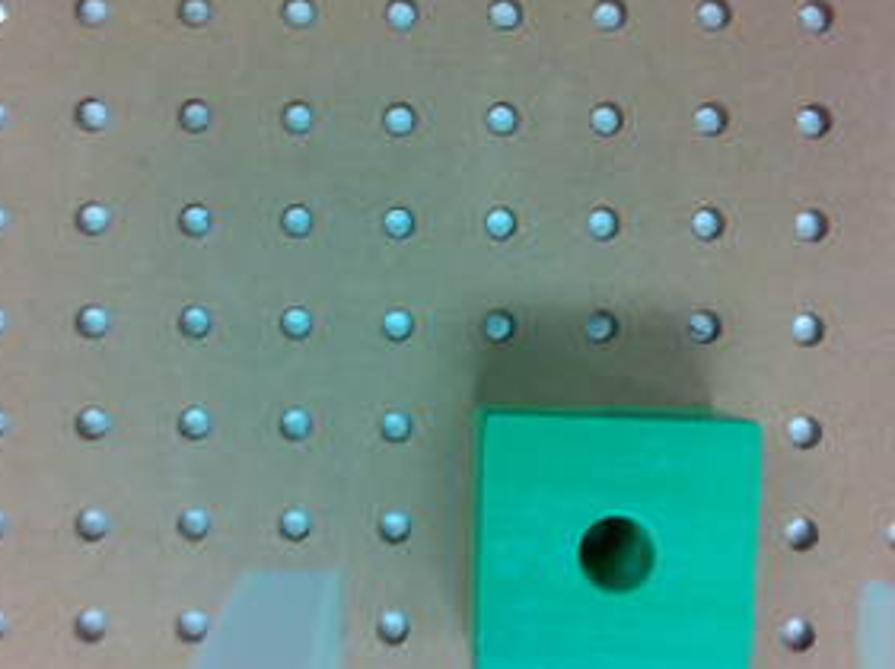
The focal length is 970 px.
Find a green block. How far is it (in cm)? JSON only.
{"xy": [616, 530], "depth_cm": 23.4}
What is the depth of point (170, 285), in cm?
24.2
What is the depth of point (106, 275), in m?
0.24
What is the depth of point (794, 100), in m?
0.24
